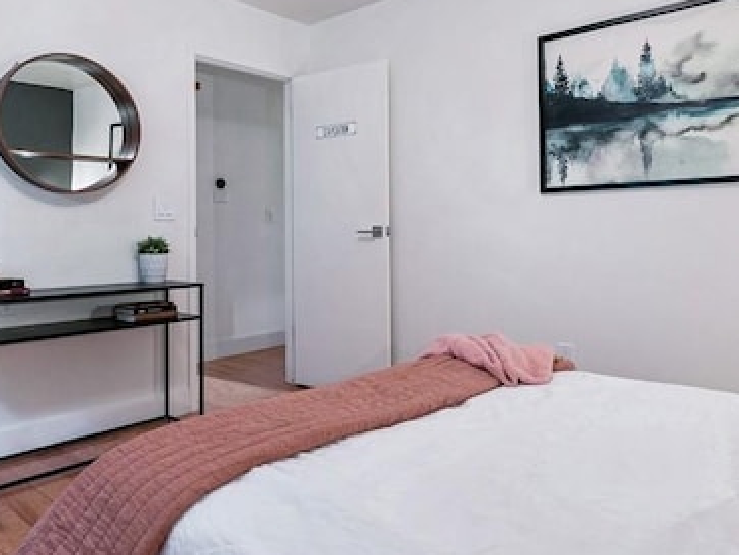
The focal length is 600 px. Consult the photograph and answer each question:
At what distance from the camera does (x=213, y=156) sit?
5.07m

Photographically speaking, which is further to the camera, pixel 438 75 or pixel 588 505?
pixel 438 75

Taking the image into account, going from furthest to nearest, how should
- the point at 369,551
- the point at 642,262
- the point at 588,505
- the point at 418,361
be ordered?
the point at 642,262
the point at 418,361
the point at 588,505
the point at 369,551

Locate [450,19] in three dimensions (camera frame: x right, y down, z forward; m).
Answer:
(0.46, -1.46, 3.32)

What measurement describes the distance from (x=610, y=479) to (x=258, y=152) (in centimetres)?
477

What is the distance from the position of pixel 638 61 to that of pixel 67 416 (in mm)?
3188

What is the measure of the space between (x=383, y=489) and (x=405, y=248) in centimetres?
259

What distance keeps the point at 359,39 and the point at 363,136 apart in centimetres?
66

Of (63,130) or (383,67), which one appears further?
(383,67)

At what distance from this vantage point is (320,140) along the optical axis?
3869 millimetres

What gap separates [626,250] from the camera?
2781 mm

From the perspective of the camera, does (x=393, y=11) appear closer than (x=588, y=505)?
No

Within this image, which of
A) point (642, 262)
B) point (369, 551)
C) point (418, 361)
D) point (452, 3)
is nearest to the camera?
point (369, 551)

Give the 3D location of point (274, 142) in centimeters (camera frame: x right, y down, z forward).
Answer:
(-89, -127, 558)

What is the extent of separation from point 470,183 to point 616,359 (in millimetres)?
1179

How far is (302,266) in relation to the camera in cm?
404

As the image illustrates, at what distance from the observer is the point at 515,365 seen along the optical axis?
1.83 metres

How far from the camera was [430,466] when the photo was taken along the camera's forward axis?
3.89 feet

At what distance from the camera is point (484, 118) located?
3217 millimetres

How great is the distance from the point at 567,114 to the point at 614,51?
343 mm

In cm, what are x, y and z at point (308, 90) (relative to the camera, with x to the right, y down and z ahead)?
(-40, -124, 390)

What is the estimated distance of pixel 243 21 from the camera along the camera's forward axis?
3.68 m

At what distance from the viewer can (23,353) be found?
284cm
